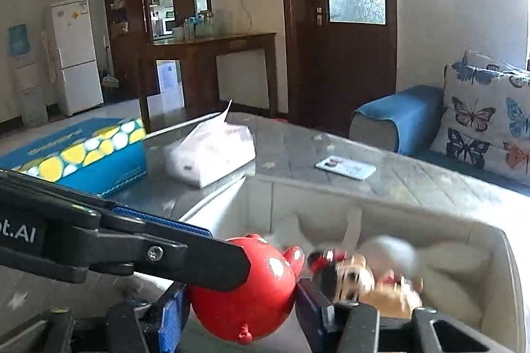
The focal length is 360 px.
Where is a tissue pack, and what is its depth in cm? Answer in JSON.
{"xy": [211, 156], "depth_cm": 52.1}
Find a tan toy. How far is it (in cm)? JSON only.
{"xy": [391, 298], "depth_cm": 21.8}
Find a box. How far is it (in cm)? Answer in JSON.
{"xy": [506, 267], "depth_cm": 23.1}
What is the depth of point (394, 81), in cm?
189.8
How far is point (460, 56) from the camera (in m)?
1.529
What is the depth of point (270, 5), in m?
2.329
